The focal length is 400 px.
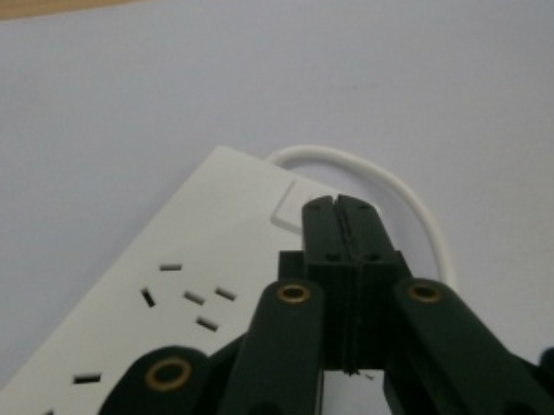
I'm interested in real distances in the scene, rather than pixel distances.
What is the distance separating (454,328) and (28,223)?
7.48 inches

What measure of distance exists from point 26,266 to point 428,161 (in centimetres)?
21.7

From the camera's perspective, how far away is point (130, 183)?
208mm

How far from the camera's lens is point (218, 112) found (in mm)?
251

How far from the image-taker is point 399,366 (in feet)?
0.24

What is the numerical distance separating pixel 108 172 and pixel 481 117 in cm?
24.5

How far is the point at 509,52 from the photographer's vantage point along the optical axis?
1.126 ft

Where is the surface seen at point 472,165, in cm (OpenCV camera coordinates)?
(12.1, -2.6, 23.9)

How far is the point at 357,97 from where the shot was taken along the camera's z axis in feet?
0.90

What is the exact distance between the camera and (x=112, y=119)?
0.24m

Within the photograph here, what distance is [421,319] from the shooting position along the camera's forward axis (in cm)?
6.4

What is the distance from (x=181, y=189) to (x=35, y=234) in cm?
7.1

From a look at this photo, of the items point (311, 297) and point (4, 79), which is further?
point (4, 79)

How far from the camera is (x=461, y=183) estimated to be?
228 millimetres

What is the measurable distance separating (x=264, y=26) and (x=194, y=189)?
21.2 cm

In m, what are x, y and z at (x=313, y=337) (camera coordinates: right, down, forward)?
(0.006, 0.020, 0.060)

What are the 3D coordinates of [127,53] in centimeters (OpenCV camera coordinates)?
(-10.6, -10.9, 28.5)

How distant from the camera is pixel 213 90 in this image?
26.5 cm

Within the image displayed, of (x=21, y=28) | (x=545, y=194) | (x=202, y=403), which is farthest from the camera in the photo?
(x=21, y=28)

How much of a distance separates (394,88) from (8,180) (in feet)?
0.81

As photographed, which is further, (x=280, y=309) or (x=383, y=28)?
(x=383, y=28)

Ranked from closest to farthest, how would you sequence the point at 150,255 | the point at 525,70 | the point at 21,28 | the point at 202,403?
the point at 202,403 < the point at 150,255 < the point at 21,28 < the point at 525,70
